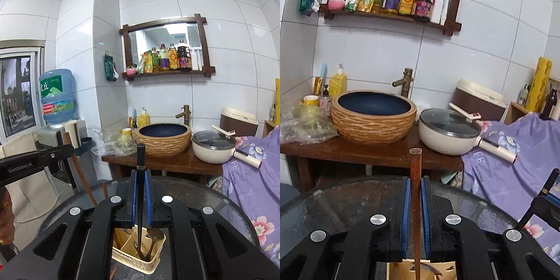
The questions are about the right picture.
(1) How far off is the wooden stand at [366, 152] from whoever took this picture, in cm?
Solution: 73.4
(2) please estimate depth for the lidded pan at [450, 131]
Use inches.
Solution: 30.0
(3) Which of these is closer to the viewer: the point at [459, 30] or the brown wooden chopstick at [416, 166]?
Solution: brown wooden chopstick at [416, 166]
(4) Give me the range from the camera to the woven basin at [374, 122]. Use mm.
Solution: 688
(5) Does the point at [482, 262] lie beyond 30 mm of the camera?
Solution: Yes.
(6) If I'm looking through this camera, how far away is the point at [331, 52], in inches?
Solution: 35.8
